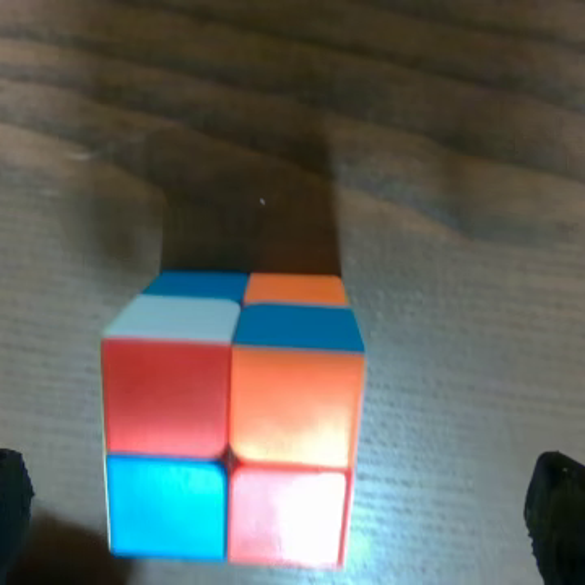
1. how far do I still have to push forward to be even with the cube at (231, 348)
Looks like 1.0 centimeters.
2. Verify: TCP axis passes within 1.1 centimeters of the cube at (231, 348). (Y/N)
N.
